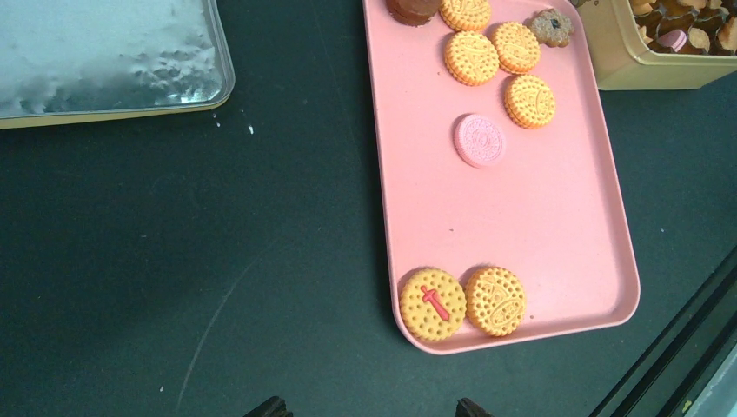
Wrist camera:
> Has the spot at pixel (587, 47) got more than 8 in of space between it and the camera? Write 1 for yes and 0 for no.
1
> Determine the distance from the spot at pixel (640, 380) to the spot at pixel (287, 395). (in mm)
Approx. 286 mm
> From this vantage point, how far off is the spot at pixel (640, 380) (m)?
Approx. 0.308 m
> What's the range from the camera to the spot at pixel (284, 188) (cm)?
Approx. 25.0 cm
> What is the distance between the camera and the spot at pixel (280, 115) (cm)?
Approx. 25.9 cm
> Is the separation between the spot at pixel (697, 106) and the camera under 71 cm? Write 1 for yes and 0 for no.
1
